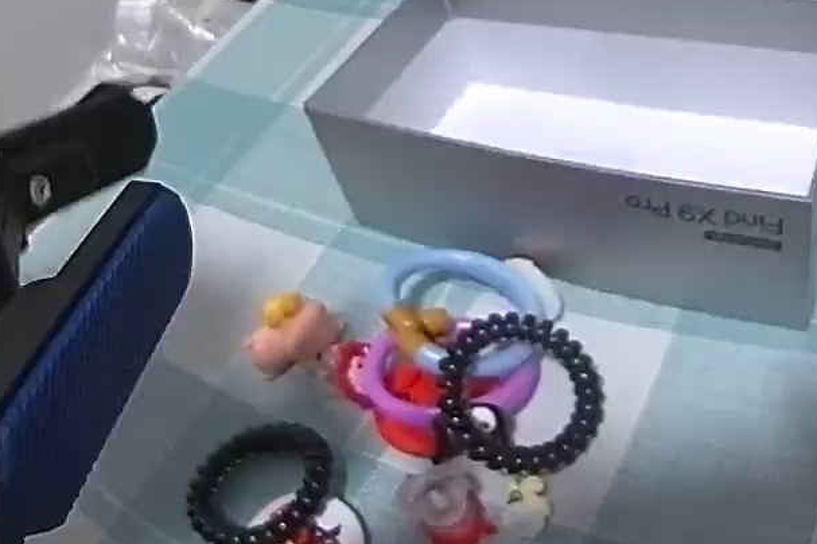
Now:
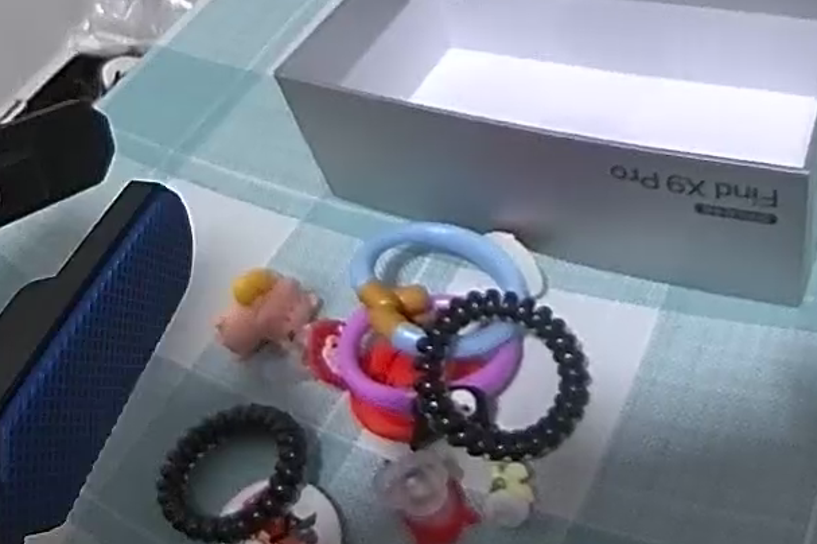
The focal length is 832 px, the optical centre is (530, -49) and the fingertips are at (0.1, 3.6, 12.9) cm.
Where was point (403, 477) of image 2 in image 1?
[424, 491]
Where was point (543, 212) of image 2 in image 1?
[560, 239]
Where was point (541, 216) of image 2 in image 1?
[558, 243]
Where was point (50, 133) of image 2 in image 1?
[99, 125]
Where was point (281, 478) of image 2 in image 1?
[308, 491]
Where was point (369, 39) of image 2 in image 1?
[393, 73]
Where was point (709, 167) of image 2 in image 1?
[719, 196]
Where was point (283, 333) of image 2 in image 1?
[310, 354]
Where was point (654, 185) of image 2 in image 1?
[666, 213]
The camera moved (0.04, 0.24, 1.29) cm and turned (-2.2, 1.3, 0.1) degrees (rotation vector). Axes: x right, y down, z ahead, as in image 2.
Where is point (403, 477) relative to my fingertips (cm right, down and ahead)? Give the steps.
Match in image 1: (424, 491)
Lens distortion: too large to triangulate
Depth ≈ 20.0 cm
Right of the camera ≈ -3.6 cm
Down from the camera ≈ 14.9 cm
Offset = (right, down, depth) − fingertips = (-3.6, 14.9, 20.0) − (0.1, 3.6, 12.9) = (-3.7, 11.3, 7.1) cm
Would the fingertips close on that exact spot? no
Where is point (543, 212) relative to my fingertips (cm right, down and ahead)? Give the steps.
Match in image 1: (560, 239)
Lens distortion: small
With the camera's turn undone = (560, 239) rotated by (2.2, -1.3, -0.1) degrees = (541, 203)
Parallax in y = 203 − 212 = -9 px, too small to triangulate
Depth ≈ 25.3 cm
Right of the camera ≈ 0.4 cm
Down from the camera ≈ 8.2 cm
Offset = (right, down, depth) − fingertips = (0.4, 8.2, 25.3) − (0.1, 3.6, 12.9) = (0.3, 4.6, 12.4) cm
Would the fingertips close on that exact spot? no
